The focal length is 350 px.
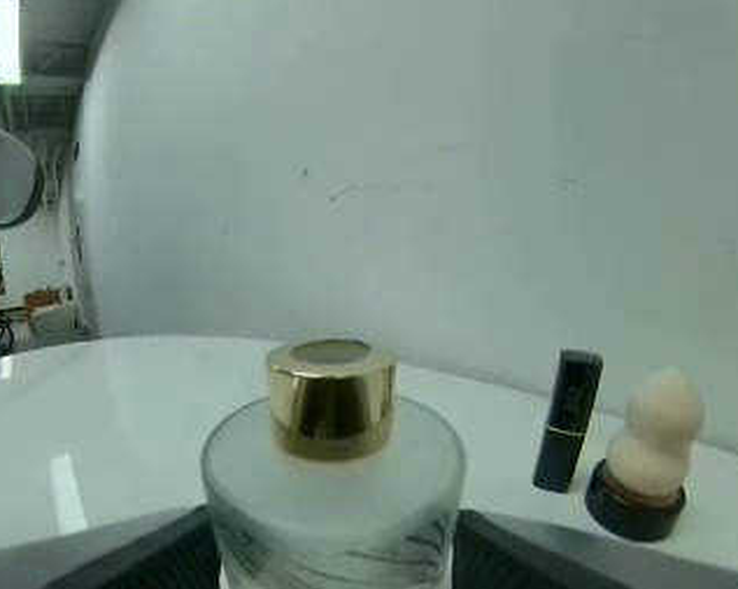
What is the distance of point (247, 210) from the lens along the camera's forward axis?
0.57 meters

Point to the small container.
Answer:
(331, 536)

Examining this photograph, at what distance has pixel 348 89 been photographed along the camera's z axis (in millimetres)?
395

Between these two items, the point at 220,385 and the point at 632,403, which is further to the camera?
the point at 220,385

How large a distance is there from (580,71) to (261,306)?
521mm

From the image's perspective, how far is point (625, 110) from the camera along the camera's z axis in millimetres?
224

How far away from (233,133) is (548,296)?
562mm

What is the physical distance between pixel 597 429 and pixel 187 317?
2.853 feet

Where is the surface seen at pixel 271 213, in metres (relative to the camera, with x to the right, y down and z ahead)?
(-0.148, -0.127, 0.523)

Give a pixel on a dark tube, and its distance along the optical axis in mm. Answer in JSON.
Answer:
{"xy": [571, 420], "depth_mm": 157}

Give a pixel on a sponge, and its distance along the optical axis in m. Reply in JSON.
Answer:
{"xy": [650, 457], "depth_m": 0.128}

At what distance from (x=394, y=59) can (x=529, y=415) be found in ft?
1.21

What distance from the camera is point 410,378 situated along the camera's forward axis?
324 millimetres

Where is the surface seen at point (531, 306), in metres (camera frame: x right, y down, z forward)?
(0.140, 0.008, 0.292)

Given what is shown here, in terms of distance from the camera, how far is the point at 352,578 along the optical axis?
0.186 feet

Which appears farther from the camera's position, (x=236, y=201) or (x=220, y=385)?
(x=236, y=201)

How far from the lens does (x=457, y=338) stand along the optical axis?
34.3cm

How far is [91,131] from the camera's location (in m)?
1.66

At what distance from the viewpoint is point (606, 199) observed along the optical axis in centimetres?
24.4

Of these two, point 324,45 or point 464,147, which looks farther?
point 324,45
